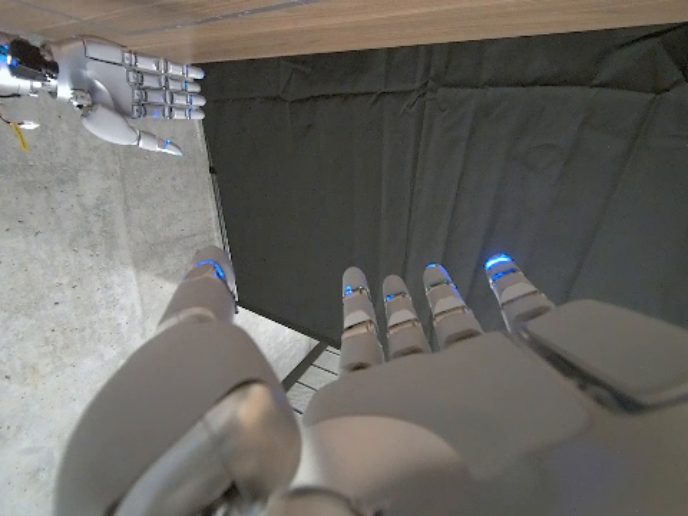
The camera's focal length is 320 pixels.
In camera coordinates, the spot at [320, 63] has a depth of 0.862 meters.
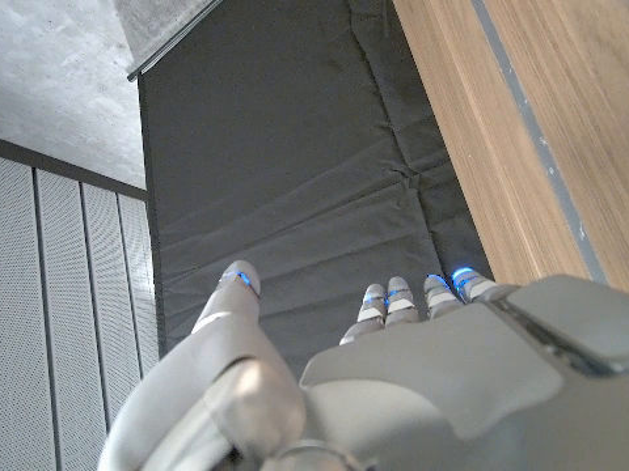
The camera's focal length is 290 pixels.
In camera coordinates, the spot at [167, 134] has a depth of 0.986 meters.
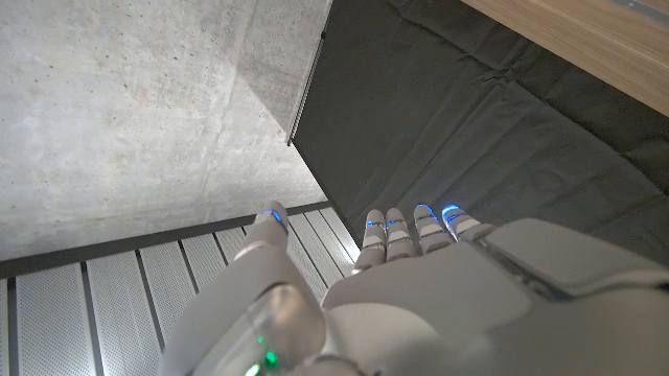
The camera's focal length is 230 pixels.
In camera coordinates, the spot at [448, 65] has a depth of 0.718 meters.
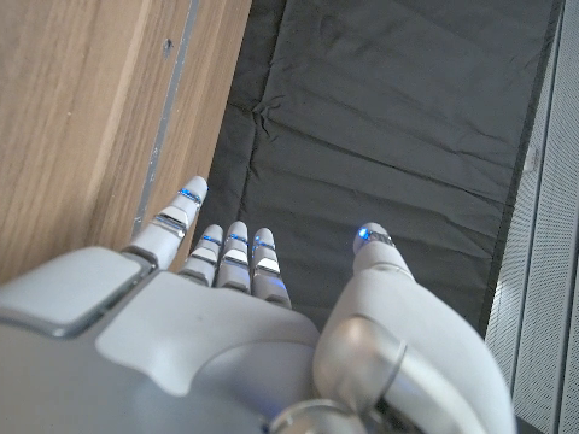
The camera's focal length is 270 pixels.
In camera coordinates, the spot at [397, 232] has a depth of 0.729 meters.
